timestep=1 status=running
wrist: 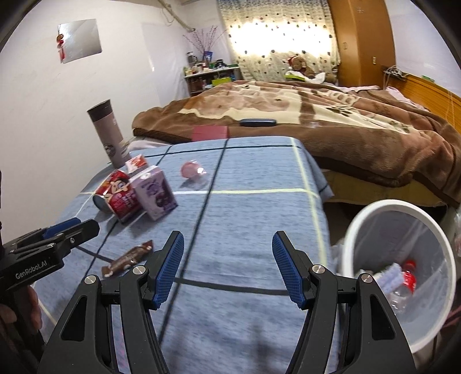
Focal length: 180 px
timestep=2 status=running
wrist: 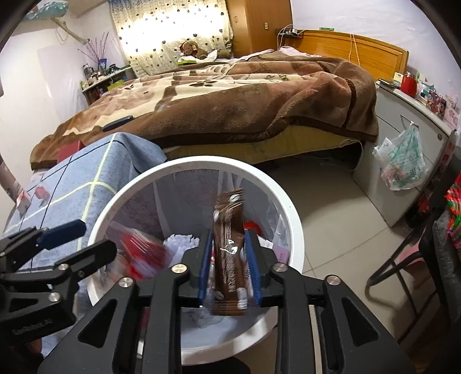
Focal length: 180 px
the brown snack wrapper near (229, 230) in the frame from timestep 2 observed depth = 119 mm
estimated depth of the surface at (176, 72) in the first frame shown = 1837 mm
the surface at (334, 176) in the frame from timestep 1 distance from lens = 498 mm
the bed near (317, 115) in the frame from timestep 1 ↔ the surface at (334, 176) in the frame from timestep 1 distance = 334 mm
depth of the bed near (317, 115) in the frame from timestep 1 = 660 mm
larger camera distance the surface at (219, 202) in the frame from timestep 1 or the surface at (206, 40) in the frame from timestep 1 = The surface at (206, 40) in the frame from timestep 1
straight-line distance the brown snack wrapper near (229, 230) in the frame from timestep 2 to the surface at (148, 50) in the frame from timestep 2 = 2710 mm
